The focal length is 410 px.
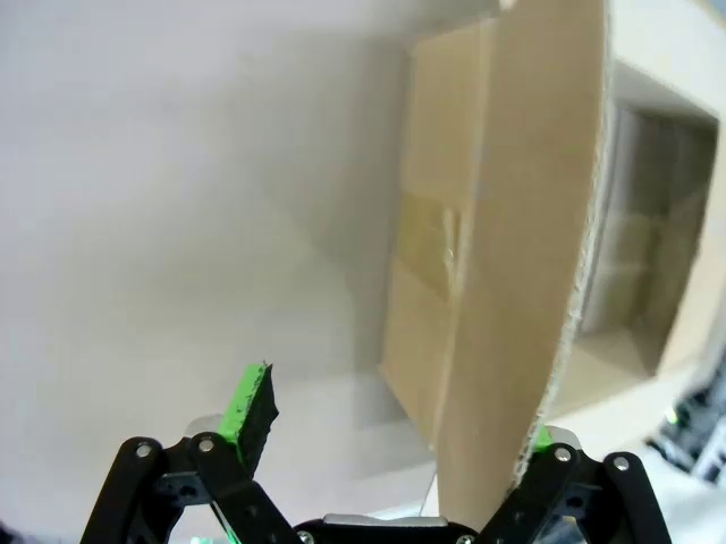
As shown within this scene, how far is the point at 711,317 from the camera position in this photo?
321 millimetres

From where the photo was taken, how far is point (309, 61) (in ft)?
0.777

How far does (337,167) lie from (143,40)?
0.156 m

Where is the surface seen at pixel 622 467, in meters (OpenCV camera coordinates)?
(0.067, 0.049, 0.084)

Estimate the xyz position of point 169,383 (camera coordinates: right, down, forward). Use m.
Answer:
(-0.145, 0.079, 0.277)

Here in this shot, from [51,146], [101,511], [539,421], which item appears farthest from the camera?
[51,146]

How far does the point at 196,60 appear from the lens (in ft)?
0.708

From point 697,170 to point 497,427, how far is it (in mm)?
413

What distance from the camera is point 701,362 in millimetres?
566

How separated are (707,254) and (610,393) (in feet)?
0.504

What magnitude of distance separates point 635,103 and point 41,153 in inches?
18.30

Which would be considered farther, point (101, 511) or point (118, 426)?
point (118, 426)

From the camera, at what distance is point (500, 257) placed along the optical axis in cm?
13.9

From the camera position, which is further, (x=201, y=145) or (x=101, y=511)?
(x=201, y=145)

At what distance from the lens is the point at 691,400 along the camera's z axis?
4.447 ft

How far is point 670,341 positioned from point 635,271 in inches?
4.97

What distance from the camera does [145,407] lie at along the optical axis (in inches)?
10.91

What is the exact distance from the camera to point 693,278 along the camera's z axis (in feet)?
0.899

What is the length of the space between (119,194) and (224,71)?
102 mm

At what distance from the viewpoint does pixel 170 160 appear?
0.232 metres

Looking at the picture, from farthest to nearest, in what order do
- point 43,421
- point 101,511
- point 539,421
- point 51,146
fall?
point 43,421 → point 51,146 → point 539,421 → point 101,511

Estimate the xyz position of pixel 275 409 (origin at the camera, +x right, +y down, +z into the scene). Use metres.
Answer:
(-0.031, 0.046, 0.137)

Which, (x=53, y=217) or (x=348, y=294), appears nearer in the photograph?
(x=53, y=217)
